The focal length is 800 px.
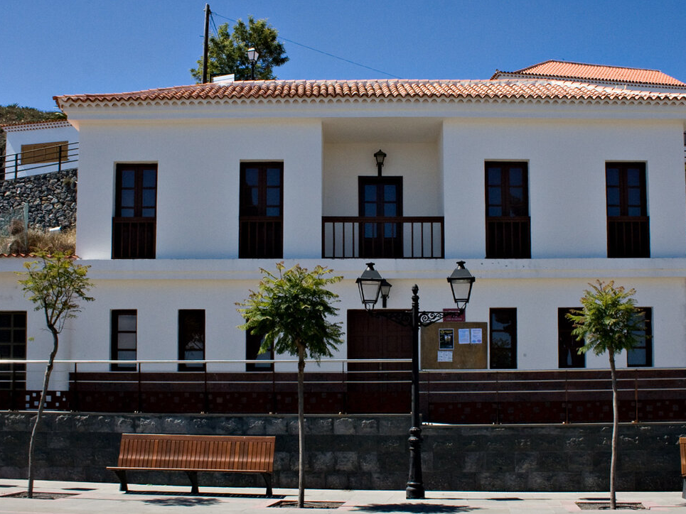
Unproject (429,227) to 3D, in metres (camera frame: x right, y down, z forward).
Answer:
(1.81, -0.62, 16.86)

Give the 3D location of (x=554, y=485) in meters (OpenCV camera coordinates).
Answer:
(3.51, 3.79, 13.27)

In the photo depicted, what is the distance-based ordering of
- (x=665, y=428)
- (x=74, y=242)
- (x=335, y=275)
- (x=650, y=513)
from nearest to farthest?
(x=650, y=513), (x=665, y=428), (x=335, y=275), (x=74, y=242)

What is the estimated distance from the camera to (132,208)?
16.7 meters

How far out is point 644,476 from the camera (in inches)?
523

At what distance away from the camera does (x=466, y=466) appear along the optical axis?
1332 centimetres

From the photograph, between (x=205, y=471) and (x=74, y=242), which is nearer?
(x=205, y=471)

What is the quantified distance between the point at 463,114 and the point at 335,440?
7.10 meters

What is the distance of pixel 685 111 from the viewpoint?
52.4ft

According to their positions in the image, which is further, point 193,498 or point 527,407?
point 527,407

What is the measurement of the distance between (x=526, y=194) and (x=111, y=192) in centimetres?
854

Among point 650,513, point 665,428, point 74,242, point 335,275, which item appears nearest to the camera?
point 650,513

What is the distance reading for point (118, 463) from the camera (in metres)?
13.3

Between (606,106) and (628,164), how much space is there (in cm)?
130

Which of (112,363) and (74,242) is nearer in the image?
(112,363)

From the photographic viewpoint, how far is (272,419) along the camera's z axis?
530 inches

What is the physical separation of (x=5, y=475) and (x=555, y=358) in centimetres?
1041

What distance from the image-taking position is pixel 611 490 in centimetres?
1197

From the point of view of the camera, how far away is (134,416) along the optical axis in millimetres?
13746

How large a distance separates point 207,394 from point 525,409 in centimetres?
584

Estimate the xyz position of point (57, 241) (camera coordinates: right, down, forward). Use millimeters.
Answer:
(-8392, -450, 23578)

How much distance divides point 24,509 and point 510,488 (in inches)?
295

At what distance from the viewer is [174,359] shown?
16037 mm
